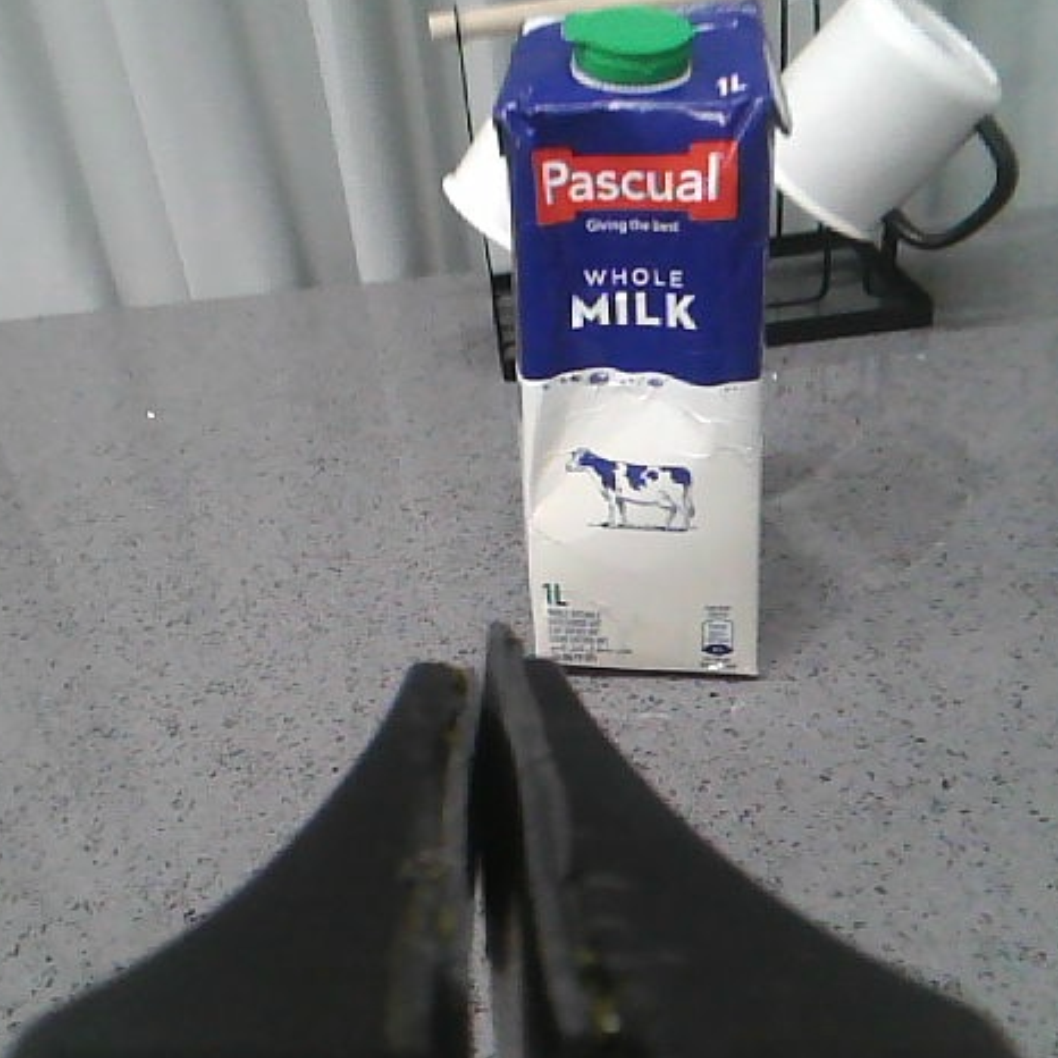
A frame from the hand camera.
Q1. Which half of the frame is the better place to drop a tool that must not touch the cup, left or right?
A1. Left.

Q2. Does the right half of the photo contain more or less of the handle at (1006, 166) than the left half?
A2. More.

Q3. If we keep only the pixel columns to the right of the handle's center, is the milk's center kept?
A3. No.

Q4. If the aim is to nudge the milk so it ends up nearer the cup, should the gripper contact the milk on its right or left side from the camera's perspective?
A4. Left.

